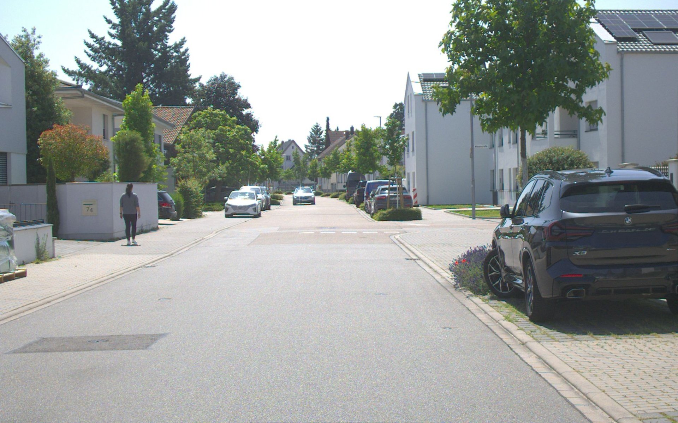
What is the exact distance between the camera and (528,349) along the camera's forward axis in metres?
11.8

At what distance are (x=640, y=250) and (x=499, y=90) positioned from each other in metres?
6.04

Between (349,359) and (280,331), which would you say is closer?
(349,359)

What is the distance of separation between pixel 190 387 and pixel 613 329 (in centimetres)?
537

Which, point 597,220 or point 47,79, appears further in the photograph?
point 47,79

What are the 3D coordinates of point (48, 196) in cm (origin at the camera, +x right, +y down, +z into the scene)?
(-894, -34, 3754)

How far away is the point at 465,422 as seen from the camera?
8029 mm

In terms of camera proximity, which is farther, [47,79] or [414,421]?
[47,79]

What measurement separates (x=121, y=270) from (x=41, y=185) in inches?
547

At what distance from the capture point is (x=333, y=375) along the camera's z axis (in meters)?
10.0

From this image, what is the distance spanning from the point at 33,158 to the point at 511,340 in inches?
1303

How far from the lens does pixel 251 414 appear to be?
8350mm

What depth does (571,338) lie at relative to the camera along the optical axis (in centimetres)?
1243

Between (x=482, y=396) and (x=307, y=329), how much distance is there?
15.8ft

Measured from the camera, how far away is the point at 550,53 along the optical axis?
18.1 metres

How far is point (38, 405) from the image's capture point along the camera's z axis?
8838 mm

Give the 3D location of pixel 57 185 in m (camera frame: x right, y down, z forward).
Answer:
(-8.55, -0.67, 37.09)

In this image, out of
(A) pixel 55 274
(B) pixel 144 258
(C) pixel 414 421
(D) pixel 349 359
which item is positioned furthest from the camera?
(B) pixel 144 258

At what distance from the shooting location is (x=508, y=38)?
727 inches

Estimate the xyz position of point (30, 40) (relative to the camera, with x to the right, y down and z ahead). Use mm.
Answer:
(-11382, -6187, 44987)

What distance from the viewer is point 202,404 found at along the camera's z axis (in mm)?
8765

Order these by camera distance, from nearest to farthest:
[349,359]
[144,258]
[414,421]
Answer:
[414,421], [349,359], [144,258]

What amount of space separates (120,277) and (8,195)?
16.3m
